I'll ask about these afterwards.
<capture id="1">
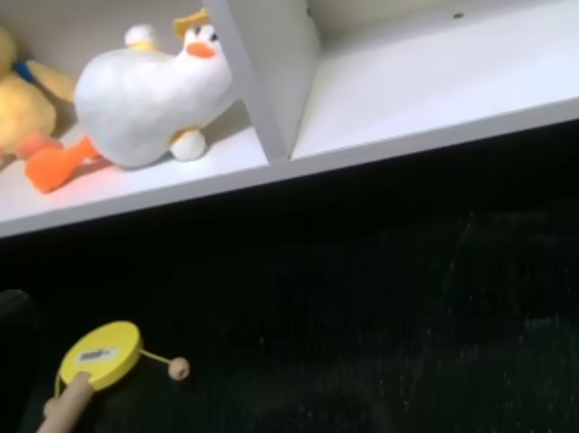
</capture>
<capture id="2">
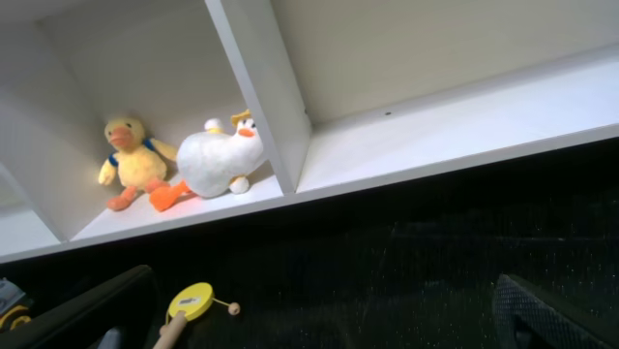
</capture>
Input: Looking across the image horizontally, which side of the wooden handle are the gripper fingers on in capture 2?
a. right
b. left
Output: a
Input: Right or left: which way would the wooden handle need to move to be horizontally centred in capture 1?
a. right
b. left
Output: a
